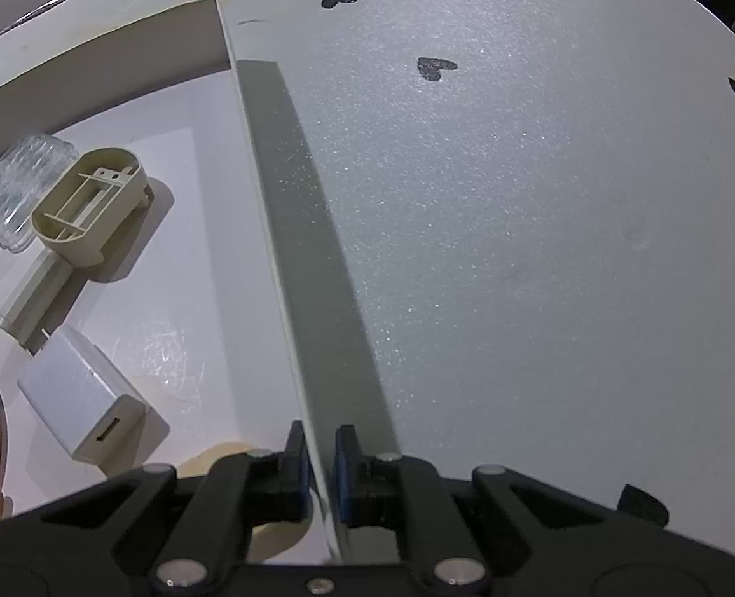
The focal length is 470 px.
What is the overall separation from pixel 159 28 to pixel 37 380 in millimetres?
214

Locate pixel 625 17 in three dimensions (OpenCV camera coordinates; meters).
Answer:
(0.213, -0.227, 0.291)

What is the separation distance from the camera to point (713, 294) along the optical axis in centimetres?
18.3

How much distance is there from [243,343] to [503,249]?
0.378 feet

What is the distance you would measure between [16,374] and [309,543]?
0.521ft

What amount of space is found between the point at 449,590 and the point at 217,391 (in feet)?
0.459

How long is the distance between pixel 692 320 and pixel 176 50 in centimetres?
31.9

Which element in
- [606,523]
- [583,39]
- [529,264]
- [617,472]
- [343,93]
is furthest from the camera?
[583,39]

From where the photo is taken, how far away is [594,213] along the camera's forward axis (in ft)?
0.670

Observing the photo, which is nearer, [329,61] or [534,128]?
[534,128]

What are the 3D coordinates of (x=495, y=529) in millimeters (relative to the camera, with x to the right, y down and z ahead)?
(22, 38, 71)

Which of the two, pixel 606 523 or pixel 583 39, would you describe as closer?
pixel 606 523

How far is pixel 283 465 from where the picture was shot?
0.311 feet

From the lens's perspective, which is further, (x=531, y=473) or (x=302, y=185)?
(x=302, y=185)

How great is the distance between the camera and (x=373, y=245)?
201 mm

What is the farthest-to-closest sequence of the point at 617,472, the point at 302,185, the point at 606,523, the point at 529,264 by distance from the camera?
the point at 302,185
the point at 529,264
the point at 617,472
the point at 606,523

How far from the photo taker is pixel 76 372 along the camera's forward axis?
0.152 metres

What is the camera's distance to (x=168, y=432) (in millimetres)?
166

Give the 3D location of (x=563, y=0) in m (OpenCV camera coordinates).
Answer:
(0.160, -0.236, 0.299)

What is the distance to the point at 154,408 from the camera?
0.558 ft

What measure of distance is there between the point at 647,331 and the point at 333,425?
13.7 cm

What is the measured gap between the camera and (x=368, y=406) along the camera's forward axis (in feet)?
0.558

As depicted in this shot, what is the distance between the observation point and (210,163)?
22.7 cm
